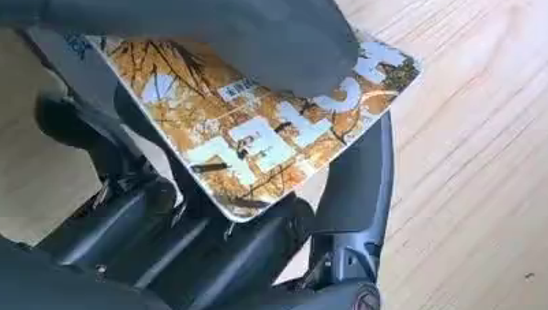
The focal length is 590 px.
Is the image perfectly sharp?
No, it looks somewhat soft and blurry.
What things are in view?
A dark robotic hand, a printed card and a light wooden surface are in view.
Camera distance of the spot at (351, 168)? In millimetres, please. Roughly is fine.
about 139 mm
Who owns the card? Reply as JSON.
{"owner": null, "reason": "can't tell from the photo"}
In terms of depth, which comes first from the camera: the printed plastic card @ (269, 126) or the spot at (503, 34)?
the printed plastic card @ (269, 126)
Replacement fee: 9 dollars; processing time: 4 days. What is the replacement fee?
The replacement fee is 9 dollars.
